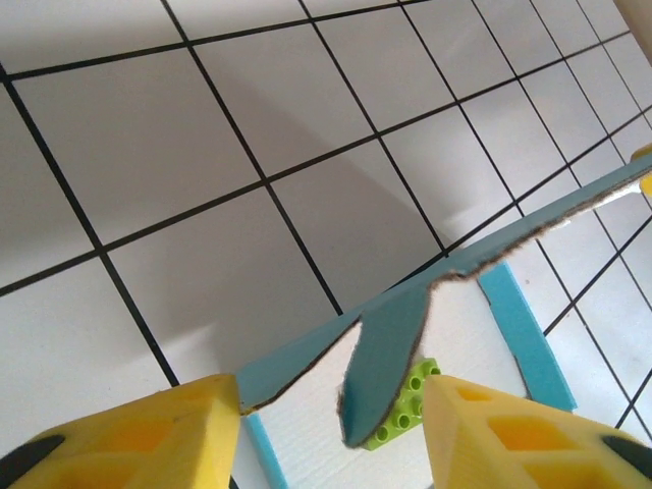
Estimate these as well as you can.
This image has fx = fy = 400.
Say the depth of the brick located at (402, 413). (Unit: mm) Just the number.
234

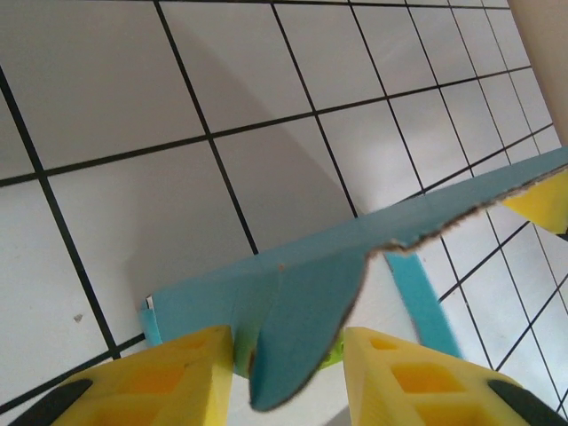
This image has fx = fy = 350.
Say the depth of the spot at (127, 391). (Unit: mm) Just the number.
62

